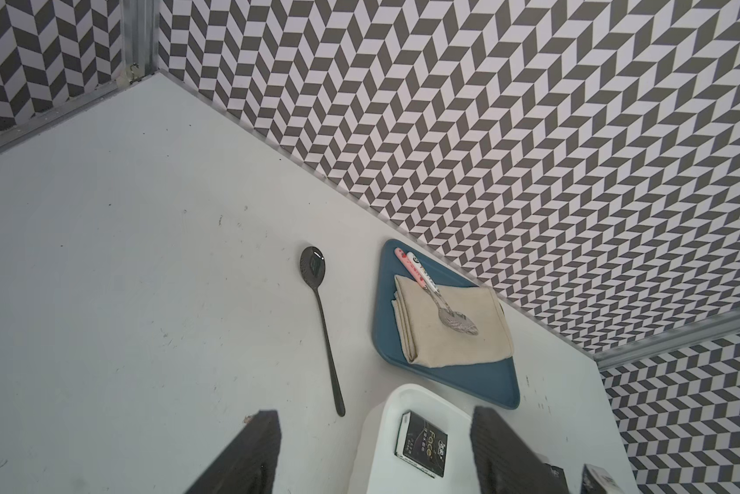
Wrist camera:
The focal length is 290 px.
1. How far would I have to move to get from the blue tray at (487, 380) to the tan cloth at (434, 346) in a straight line? Tell me briefly.
About 0.137 m apart.
2. When you look at this picture and think about how far things are from the camera, which would you say is nearer, the small black tissue packet at (423, 441) or the blue tray at (487, 380)? Reply in plain English.
The small black tissue packet, by the look of it.
3. What distance separates the black spoon at (311, 263) from the small black tissue packet at (423, 441)? Tell me briefly.
Best guess: 0.259 m.
4. Grasp planning: width of the small black tissue packet at (423, 441)? Tell me briefly.
roughly 0.066 m
